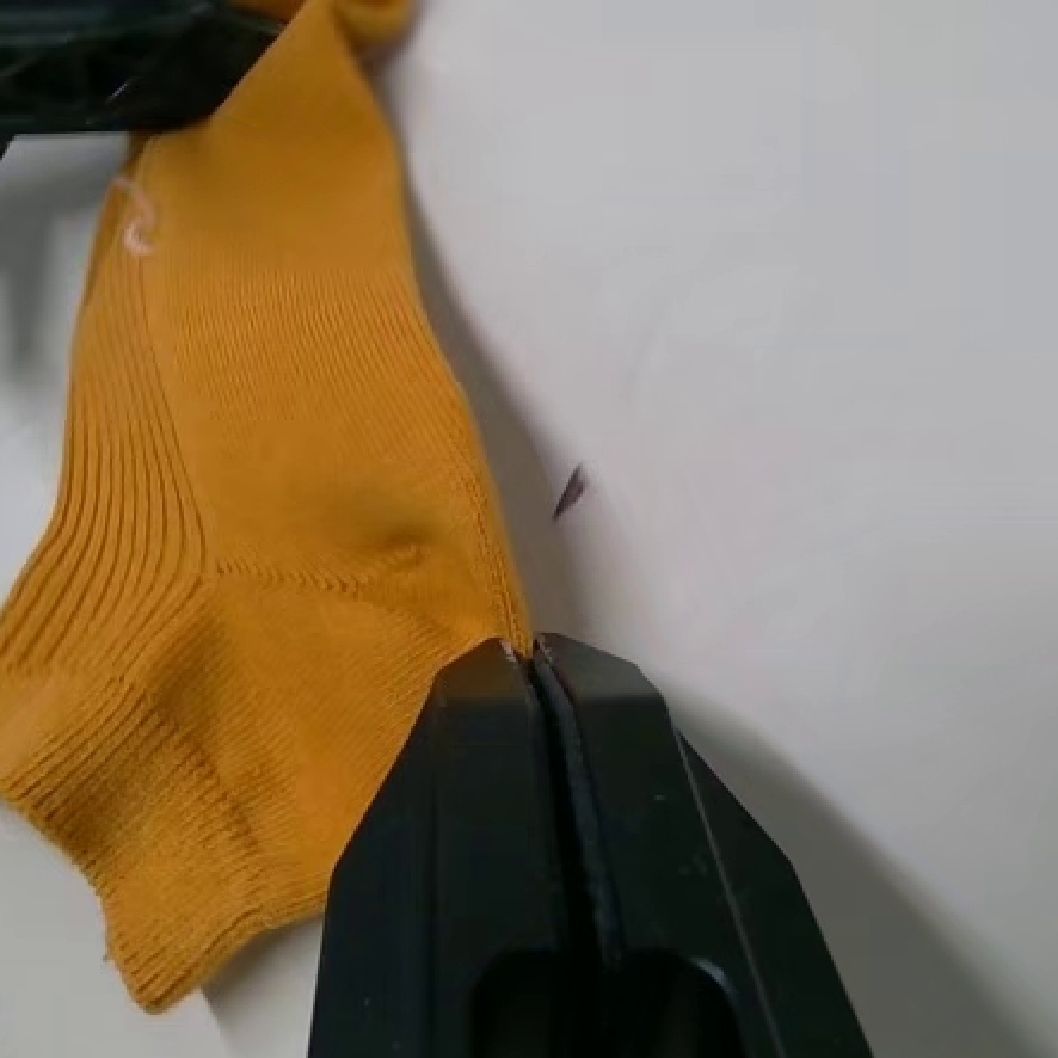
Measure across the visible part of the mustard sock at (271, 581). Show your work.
Physical size ≈ 13.1 cm
Endpoints: (149, 1009), (394, 157)
Size in the image = √((394 - 149)² + (1009 - 157)²) = 887 px
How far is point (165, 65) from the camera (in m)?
0.17
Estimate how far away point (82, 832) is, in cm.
11.8
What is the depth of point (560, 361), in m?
0.12
